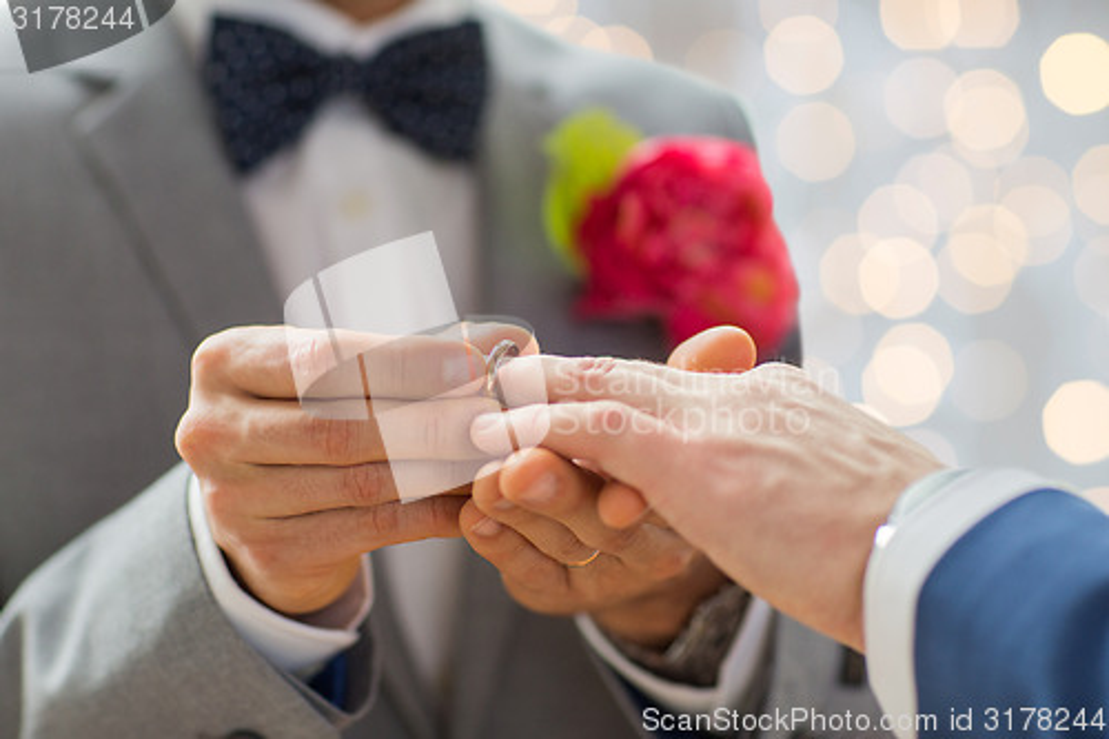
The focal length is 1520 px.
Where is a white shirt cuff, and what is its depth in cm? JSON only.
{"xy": [912, 569], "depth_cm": 44.0}
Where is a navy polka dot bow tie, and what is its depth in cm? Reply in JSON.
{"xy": [309, 76], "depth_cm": 66.9}
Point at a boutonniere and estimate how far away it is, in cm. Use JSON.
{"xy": [668, 229], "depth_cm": 65.2}
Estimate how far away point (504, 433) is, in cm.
46.7
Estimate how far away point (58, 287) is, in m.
0.609
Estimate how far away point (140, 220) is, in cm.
61.2
